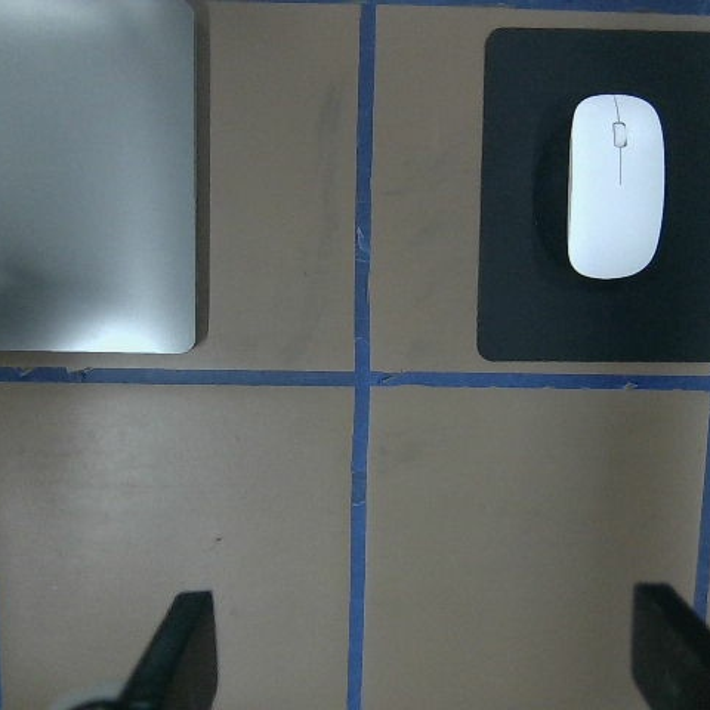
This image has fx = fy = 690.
Aligning the fingers with the silver notebook, as seen in the wrist camera, takes a vertical move of 17.6 cm up.
Aligning the TCP with the white mouse requires a shift to the right.
Ignoring sideways offset, the white mouse is ahead of the fingertips along the approach axis by 27.1 cm.
The along-axis distance from the fingertips to the silver notebook works out to 27.8 cm.
